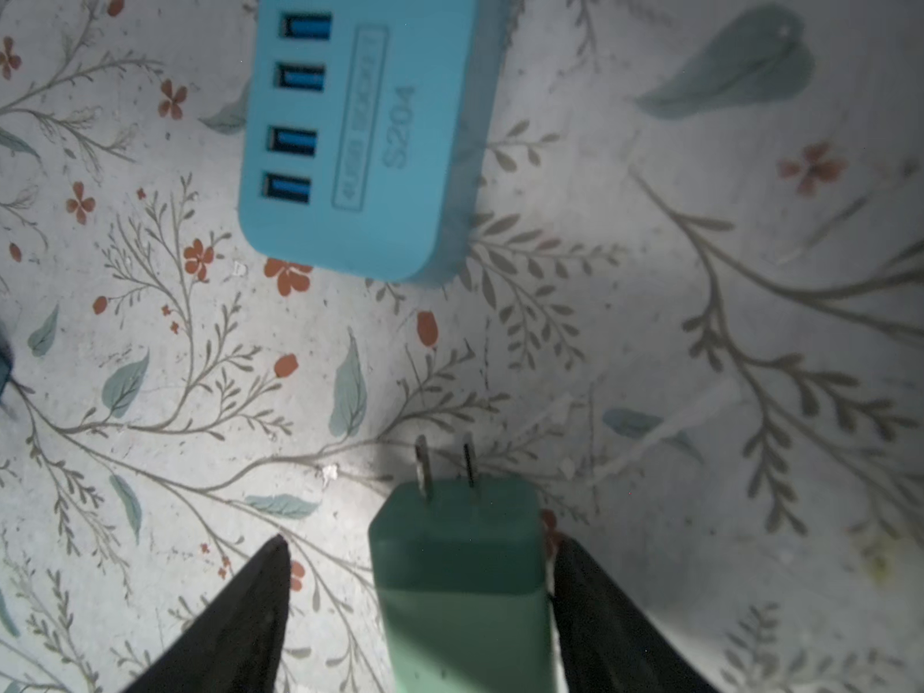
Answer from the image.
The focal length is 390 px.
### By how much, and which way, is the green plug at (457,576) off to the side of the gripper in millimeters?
With respect to the gripper tips, the lateral displacement of the green plug at (457,576) is 9 mm to the right.

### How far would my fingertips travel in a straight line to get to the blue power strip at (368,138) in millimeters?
From the fingertips, the distance to the blue power strip at (368,138) comes to 90 mm.

